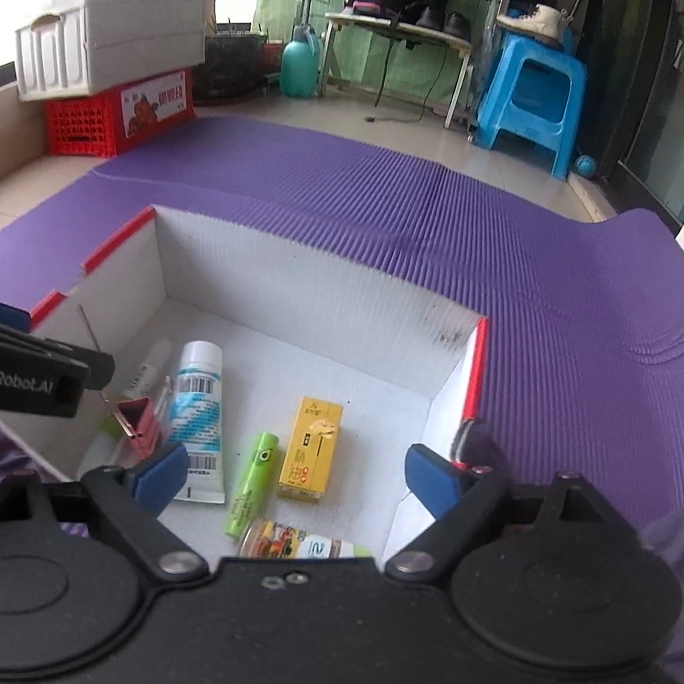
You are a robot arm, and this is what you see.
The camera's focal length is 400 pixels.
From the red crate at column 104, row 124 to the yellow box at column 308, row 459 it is thirty-one inches.
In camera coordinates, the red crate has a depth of twenty-five inches.
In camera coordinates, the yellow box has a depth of ten inches.
